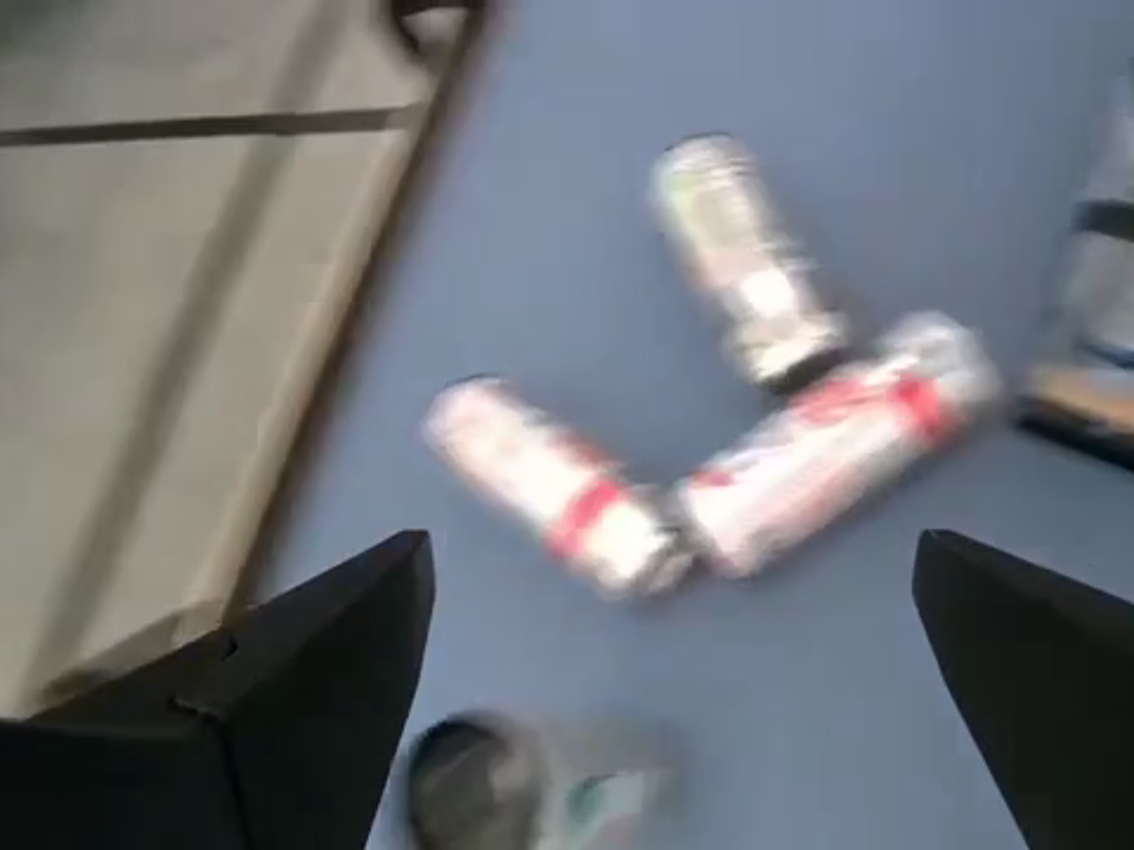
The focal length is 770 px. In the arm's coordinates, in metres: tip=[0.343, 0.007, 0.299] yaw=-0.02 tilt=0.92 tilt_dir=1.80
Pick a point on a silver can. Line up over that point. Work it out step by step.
Silver can: pixel (868, 421)
Where the gripper would land: (825, 774)
Error right in the image ≈ 0.042 m
Error up in the image ≈ 0.138 m
Image right, in the arm's axes = (cos(yaw), sin(yaw)) = (cos(-0.02), sin(-0.02)) = (1.000, -0.020)
Image up, in the arm's axes = (-sin(yaw), cos(yaw)) = (0.020, 1.000)
Move = error right * image right + error up * image up = 0.042 * (1.000, -0.020) + 0.138 * (0.020, 1.000) = (0.045, 0.137) m
New position = tip + move = (0.343, 0.007) + (0.045, 0.137) = (0.388, 0.144) m
Length of the move = sqrt(0.045^2 + 0.137^2) = 0.144 m
Lined up before the move (within 0.02 m)? 0.144 >= 0.02, so no
